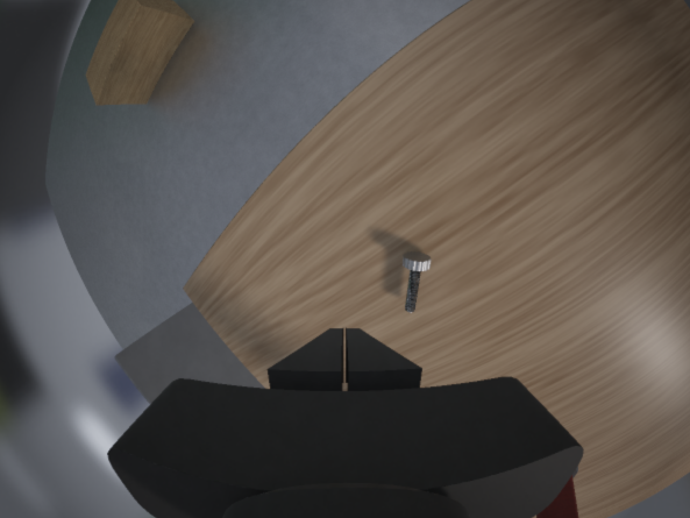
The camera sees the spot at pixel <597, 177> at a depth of 15.7 cm.
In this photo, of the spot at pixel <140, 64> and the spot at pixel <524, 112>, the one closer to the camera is the spot at pixel <524, 112>.
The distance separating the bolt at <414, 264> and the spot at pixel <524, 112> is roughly 15.6 cm.
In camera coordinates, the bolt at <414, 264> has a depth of 21.7 cm.
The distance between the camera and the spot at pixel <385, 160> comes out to 21.8 cm.
